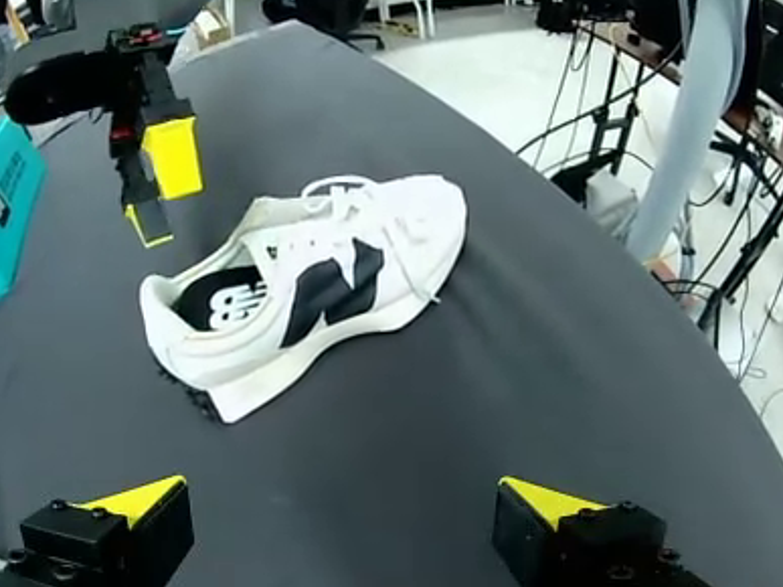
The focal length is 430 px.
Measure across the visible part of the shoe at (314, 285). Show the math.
True size ≈ 12.1 cm
Edge pixels: (266, 199), (344, 338)
Size in the image = √((344 − 266)² + (338 − 199)²) = 159 px
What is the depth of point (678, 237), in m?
0.739
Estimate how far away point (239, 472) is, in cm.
29.9
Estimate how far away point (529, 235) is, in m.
0.383
